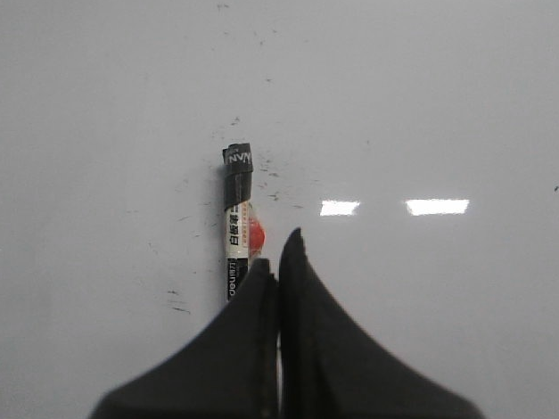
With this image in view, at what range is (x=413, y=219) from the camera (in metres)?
0.330

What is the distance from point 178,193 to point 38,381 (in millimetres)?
165

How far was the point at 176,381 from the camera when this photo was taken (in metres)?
0.064

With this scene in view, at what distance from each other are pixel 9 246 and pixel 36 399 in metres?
0.111

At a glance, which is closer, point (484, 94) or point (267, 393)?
point (267, 393)

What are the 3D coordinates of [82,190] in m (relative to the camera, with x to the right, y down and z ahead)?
(-0.145, -0.014, 0.324)

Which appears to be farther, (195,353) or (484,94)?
(484,94)

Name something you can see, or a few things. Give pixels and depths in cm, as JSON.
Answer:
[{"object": "board", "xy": [442, 102], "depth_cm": 33.3}, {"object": "whiteboard marker", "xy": [238, 226], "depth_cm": 29.7}]

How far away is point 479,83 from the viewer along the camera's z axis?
33.3 cm

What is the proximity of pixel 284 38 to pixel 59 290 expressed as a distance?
0.249 m

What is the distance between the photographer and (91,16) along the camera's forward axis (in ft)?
1.067

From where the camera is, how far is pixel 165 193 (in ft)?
1.065

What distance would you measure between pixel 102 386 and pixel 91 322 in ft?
0.152

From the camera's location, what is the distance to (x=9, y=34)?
32.4cm

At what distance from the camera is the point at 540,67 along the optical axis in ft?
1.099

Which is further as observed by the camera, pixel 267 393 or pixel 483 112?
pixel 483 112

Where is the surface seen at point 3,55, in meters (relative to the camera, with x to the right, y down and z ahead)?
(-0.205, -0.114, 0.323)

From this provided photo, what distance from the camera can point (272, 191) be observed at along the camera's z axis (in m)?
0.326
